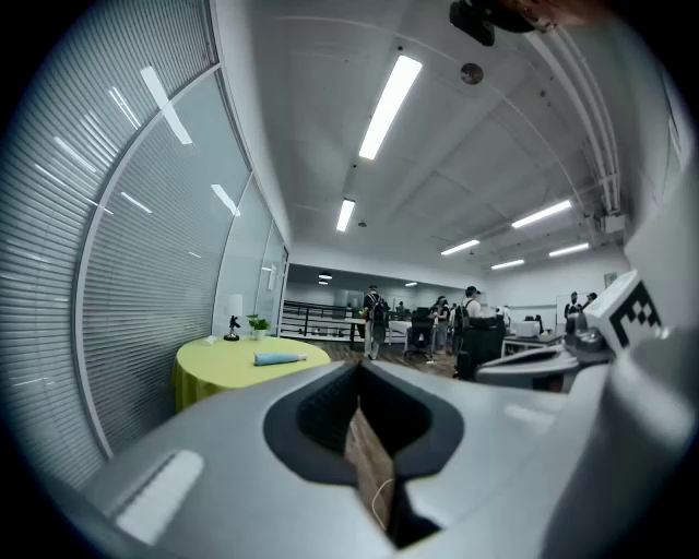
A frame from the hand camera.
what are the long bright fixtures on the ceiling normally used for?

Lighting the room

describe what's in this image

A fisheye view over a gripper shows a large room with a round table under a yellow-green cloth holding a lamp, a potted plant and a light blue object, blinds along the left side, and several people standing in the background.

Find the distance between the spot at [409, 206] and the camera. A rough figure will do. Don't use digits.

three hundred ninety-four centimetres

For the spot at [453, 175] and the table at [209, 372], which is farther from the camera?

the spot at [453, 175]

